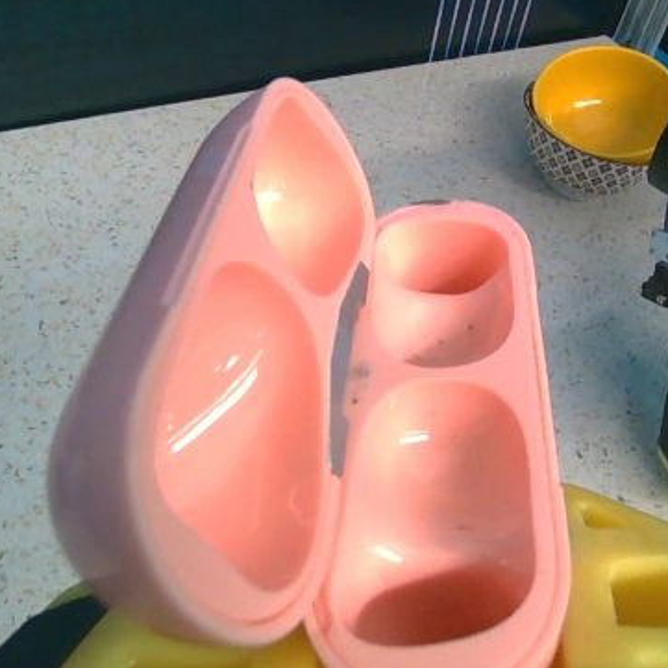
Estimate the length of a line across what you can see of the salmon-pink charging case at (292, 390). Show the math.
True size ≈ 4.0 cm
Opposite edges: (120, 301), (565, 531)
Size in pixels = sqrt((565 - 120)^2 + (531 - 301)^2) = 501 px
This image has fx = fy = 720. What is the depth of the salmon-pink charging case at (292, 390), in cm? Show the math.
Depth = focal length * true size / size in pixels = 720 * 4.0 / 501 = 5.7 cm
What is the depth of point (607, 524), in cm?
7.3
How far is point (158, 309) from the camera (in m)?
0.051
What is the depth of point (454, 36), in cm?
68.4
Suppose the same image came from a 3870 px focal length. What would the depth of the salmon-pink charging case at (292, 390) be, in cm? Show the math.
Depth = focal length * true size / size in pixels = 3870 * 4.0 / 501 = 30.9 cm
